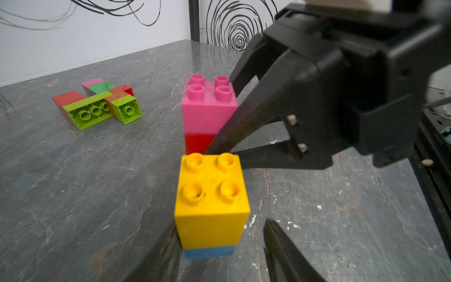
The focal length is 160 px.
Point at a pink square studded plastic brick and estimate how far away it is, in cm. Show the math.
Position in the image: (209, 102)
Endpoints: (182, 103), (237, 104)
Size in pixels = sqrt((237 - 182)^2 + (104 - 103)^2) = 55 px
Physical size ≈ 3.1 cm
Distance from the camera = focal length * physical size / size in pixels = 160 * 3.1 / 55 = 9.0 cm
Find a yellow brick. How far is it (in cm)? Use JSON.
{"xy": [212, 213], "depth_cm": 6.8}
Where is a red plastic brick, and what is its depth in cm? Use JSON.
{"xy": [68, 98], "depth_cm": 24.4}
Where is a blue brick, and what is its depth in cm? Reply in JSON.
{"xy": [226, 252], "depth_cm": 10.0}
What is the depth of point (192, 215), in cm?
6.8
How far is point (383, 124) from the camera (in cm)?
6.1
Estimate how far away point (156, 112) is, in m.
0.287
